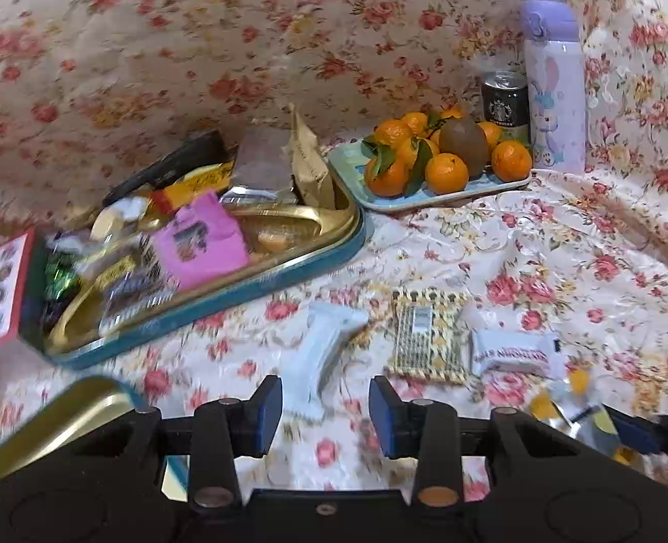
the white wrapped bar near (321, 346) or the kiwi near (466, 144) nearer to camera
The white wrapped bar sits closer.
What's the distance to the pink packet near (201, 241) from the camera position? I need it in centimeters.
The pink packet near (201, 241) sits about 28.9cm away.
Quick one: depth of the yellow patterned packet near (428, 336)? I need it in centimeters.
Maybe 23.6cm.
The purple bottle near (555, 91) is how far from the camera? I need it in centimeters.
It's 30.2cm away.
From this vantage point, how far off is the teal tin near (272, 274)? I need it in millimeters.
Approximately 283mm.
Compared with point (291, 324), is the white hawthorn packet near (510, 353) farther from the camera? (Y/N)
N
